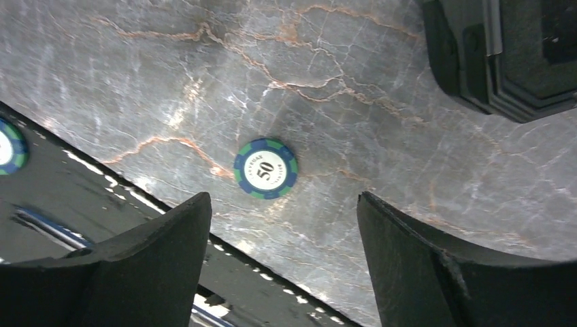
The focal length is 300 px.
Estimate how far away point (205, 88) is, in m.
0.170
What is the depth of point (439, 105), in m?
0.164
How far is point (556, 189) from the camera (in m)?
0.176
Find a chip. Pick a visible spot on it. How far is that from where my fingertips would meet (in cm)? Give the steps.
Where the fingertips would meet: at (283, 197), depth ~ 15.0 cm
Chip: at (265, 161), depth ~ 18.1 cm
Forward = object depth - fingertip depth = 18.1 - 15.0 = 3.1 cm
Right of the fingertips ~ -1.2 cm
Down from the fingertips ~ -1.8 cm
Total distance = sqrt(forward**2 + right**2 + down**2) = sqrt(3.1**2 + (-1.2)**2 + (-1.8)**2) = 3.8 cm
